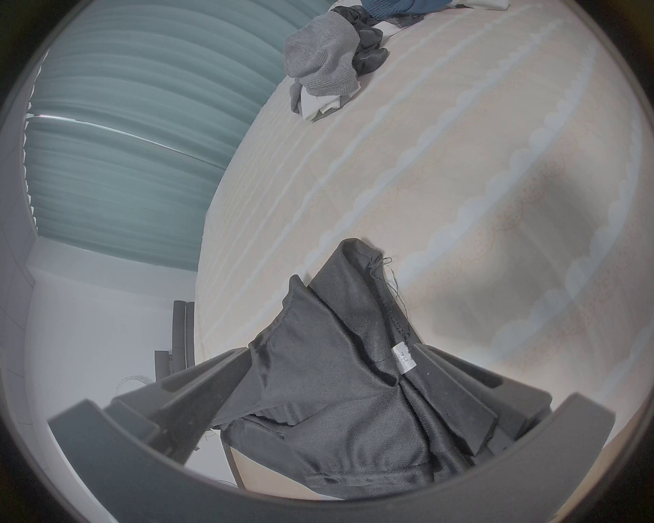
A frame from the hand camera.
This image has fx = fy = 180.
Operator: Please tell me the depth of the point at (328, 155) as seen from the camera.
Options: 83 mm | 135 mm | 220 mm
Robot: 220 mm
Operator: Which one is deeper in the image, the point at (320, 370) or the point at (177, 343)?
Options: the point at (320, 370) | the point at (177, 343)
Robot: the point at (177, 343)
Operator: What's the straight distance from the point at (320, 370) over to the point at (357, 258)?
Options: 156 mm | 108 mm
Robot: 108 mm
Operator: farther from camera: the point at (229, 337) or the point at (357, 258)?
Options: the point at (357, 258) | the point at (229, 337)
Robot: the point at (229, 337)
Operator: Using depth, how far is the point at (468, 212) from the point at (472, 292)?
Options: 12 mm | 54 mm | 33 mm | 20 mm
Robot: 54 mm
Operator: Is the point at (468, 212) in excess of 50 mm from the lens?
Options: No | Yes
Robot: Yes
